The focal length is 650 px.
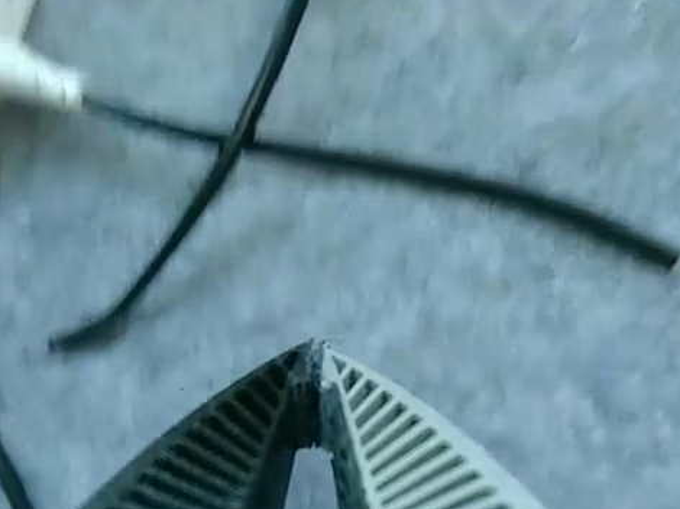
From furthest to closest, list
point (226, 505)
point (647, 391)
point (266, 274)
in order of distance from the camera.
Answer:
point (266, 274) > point (647, 391) > point (226, 505)

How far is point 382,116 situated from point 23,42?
3.85 inches

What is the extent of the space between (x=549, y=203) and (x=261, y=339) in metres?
0.065

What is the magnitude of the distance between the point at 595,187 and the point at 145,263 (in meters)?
0.098

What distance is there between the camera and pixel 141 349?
5.75 inches

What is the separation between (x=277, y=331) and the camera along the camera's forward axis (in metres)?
0.139

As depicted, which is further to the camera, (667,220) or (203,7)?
(203,7)

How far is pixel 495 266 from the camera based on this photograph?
0.130 m

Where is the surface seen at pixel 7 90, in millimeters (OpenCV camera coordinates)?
(-74, -37, 149)

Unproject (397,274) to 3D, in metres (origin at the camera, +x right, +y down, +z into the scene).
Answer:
(0.012, 0.004, 0.135)

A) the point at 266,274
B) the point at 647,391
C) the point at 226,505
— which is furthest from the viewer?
the point at 266,274

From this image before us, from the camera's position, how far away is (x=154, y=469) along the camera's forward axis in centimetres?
9.4

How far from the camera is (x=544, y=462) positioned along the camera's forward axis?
12.1cm

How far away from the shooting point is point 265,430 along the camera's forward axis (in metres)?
0.105

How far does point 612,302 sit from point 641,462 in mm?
29

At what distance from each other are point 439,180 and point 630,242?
0.039m

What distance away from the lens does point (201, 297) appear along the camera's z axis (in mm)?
145

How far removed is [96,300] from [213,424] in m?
0.061

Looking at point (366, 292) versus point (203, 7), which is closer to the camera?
point (366, 292)

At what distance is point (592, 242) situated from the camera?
12.6cm

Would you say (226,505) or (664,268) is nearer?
(226,505)

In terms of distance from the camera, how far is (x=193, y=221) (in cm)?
14.7

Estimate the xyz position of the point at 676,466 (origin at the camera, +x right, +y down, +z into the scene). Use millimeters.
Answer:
(60, 38, 116)
